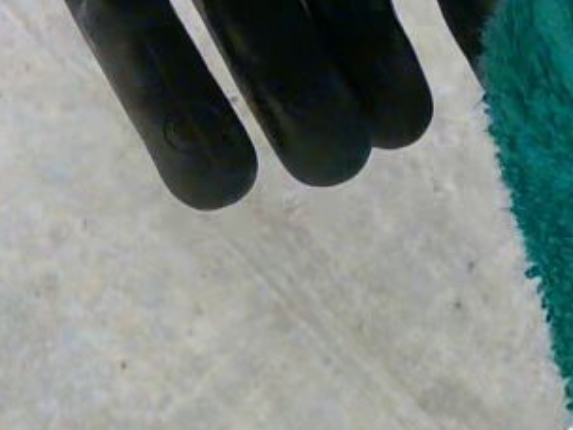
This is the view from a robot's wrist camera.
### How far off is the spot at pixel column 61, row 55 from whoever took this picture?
0.653 metres

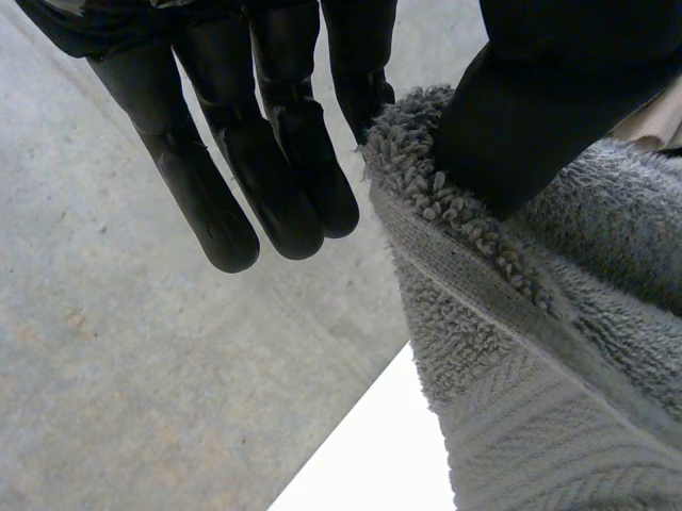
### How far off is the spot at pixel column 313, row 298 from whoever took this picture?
0.729 metres

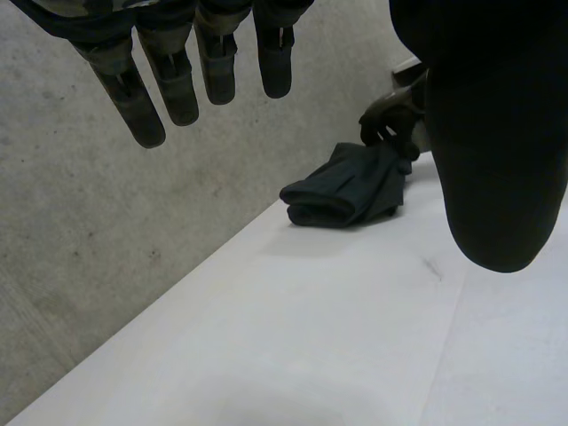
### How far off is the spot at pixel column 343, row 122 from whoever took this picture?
1.255 metres

